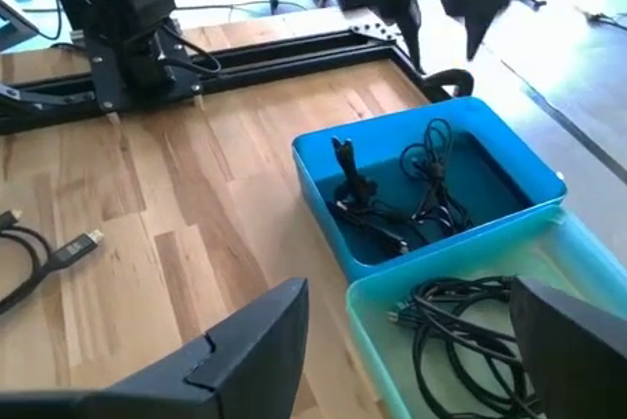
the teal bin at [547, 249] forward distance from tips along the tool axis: 35.0 cm.
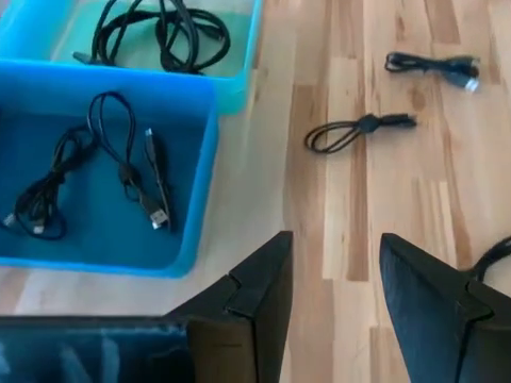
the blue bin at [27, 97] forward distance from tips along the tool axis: 27.2 cm.
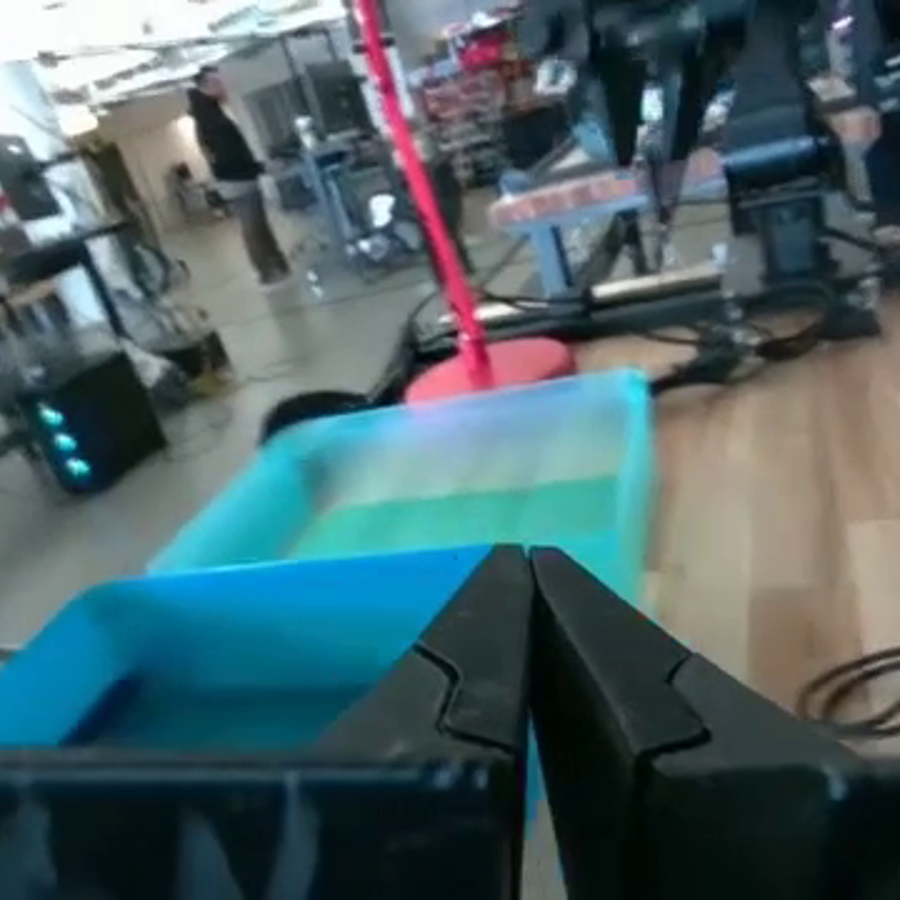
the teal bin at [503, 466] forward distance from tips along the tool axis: 40.4 cm.
